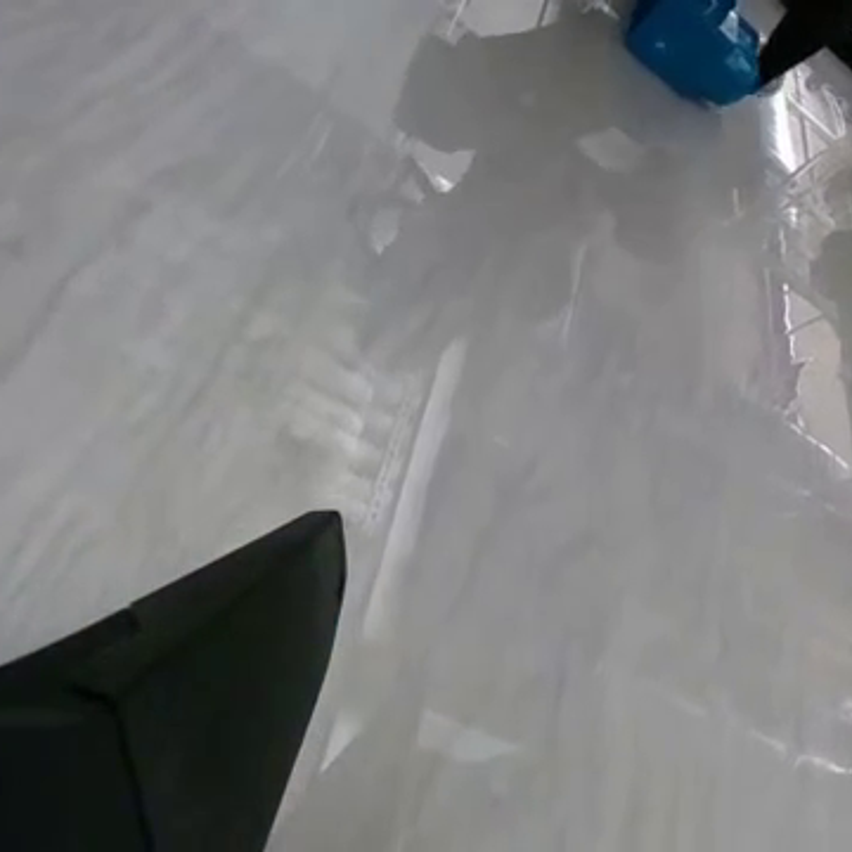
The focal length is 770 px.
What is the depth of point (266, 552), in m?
0.088
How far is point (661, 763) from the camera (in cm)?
16.9
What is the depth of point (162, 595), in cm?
7.6
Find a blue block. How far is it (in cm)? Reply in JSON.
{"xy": [692, 43], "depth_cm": 33.9}
